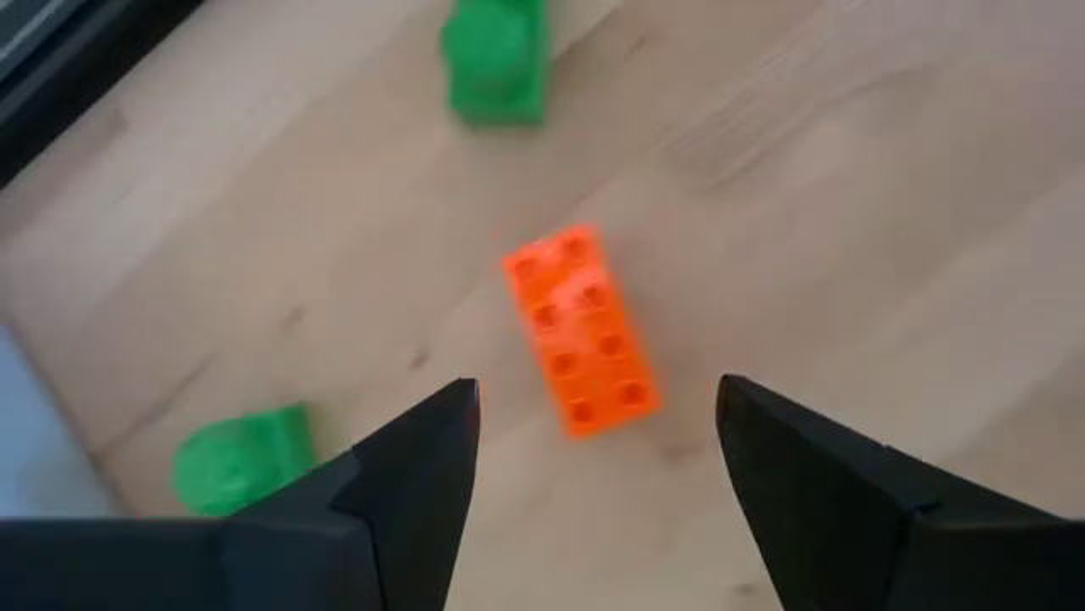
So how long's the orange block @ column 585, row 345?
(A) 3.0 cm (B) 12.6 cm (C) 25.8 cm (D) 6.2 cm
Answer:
(D)
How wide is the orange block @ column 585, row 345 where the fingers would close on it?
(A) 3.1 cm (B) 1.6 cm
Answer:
(A)
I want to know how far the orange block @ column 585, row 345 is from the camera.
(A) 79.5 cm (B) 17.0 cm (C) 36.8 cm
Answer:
(B)
